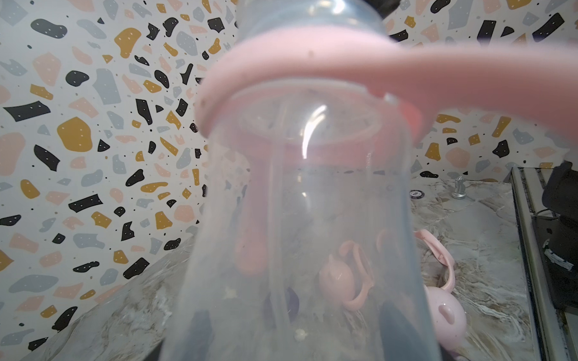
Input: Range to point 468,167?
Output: 62.4 cm
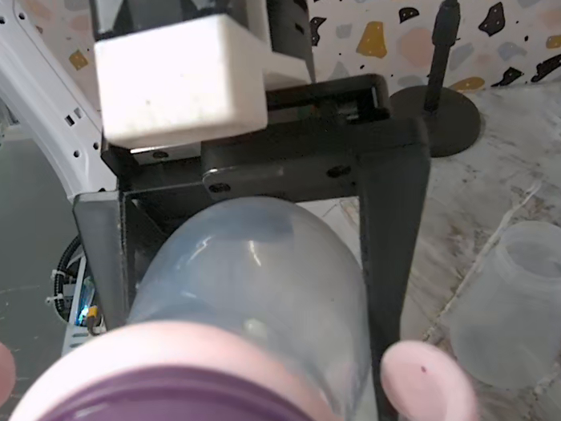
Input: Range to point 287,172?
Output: 17.5 cm
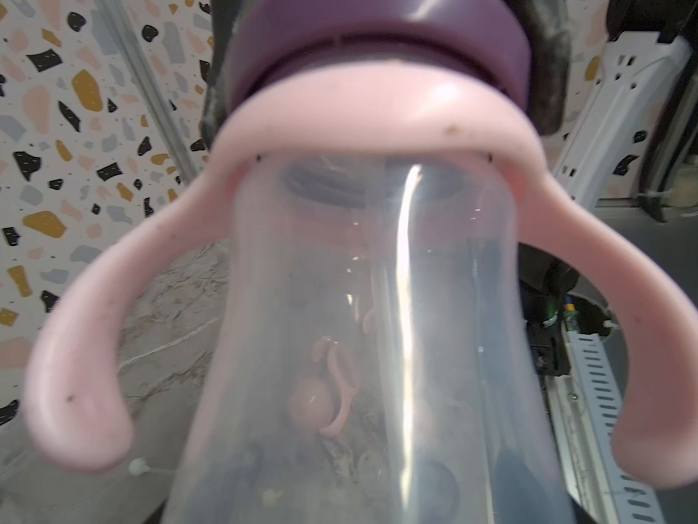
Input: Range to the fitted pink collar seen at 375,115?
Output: 5.0 cm
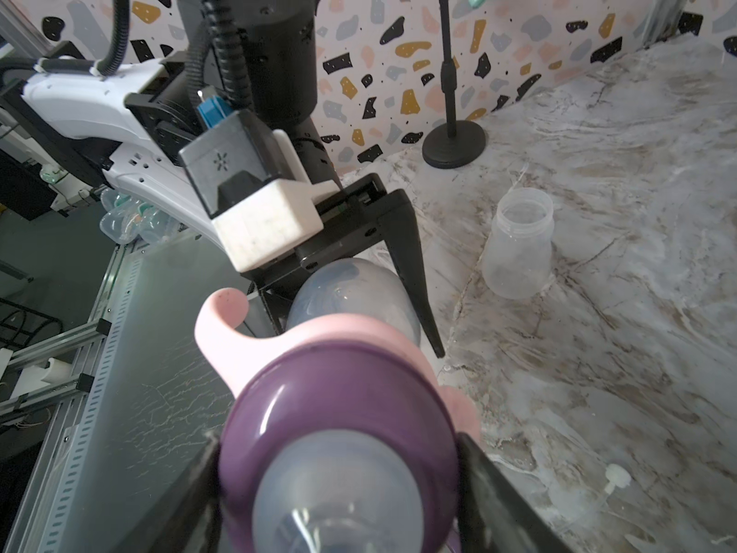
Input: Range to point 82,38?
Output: 45.2 cm
